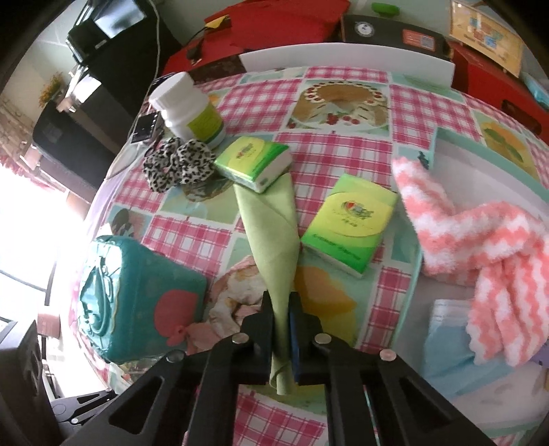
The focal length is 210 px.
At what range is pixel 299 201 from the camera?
174mm

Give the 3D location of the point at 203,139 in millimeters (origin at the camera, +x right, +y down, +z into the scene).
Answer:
(-88, -120, 214)

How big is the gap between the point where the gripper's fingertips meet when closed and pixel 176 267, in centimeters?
7.6

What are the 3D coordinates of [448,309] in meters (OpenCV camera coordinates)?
(0.100, 0.040, 0.089)

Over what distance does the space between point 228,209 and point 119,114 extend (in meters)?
0.763

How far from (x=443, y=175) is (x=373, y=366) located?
0.171 m

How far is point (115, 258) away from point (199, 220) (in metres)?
0.108

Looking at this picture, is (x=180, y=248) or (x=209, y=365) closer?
(x=209, y=365)

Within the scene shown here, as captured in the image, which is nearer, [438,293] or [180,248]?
[438,293]

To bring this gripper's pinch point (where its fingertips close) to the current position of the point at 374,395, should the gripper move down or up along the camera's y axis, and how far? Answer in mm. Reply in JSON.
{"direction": "down", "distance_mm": 18}

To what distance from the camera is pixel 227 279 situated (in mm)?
143

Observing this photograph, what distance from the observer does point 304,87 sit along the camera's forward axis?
0.231 m

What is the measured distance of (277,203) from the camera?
0.561 feet

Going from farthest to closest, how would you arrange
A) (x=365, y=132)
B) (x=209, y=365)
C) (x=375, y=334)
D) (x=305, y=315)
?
1. (x=365, y=132)
2. (x=375, y=334)
3. (x=305, y=315)
4. (x=209, y=365)

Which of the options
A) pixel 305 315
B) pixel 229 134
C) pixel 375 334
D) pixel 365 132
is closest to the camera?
pixel 305 315

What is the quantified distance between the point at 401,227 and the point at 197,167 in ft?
0.632

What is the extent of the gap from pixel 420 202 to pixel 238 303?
12.9 cm

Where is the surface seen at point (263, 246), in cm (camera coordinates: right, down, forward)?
(-1.0, 0.3, 13.8)

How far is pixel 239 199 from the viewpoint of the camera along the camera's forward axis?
180 mm

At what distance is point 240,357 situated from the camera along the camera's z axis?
0.234ft

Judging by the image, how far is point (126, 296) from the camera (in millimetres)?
90

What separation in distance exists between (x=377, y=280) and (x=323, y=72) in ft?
0.979

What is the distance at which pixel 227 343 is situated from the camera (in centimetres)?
7.5

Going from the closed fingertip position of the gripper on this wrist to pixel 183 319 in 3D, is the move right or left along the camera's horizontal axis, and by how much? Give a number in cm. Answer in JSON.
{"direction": "left", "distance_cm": 7.1}

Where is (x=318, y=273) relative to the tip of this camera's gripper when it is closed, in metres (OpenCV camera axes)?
(0.028, -0.014, 0.019)

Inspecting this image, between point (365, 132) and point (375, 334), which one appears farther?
point (365, 132)

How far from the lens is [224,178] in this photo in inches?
8.37
